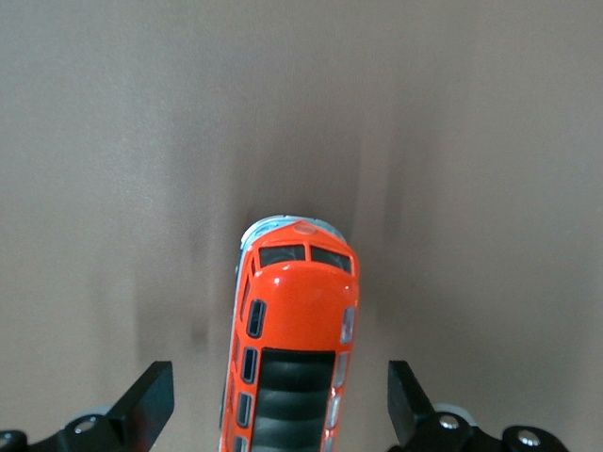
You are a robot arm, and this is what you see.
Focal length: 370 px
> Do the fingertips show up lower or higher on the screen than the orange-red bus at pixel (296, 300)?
Lower.
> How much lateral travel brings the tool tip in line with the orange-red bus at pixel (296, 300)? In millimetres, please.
Right 8 mm.
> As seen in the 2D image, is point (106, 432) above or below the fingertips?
Below.
